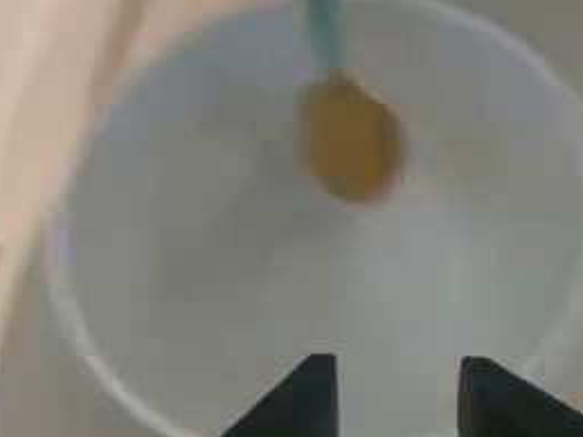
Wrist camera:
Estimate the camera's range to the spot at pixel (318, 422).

The depth is 0.081 m.

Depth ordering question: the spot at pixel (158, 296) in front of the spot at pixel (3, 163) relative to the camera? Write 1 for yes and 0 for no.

1

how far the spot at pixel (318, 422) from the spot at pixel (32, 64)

Just about 0.302 m.

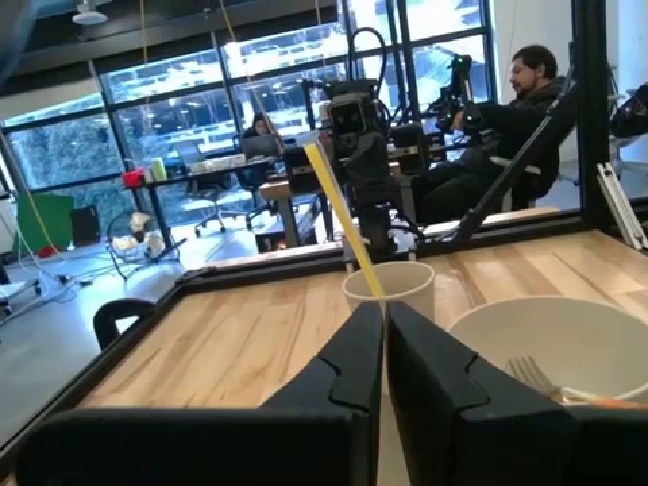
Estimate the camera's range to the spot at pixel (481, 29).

The depth is 3.691 m.

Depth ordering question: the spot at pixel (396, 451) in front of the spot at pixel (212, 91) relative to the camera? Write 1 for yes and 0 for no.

1

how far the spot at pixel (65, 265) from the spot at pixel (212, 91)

Just about 2.287 m.

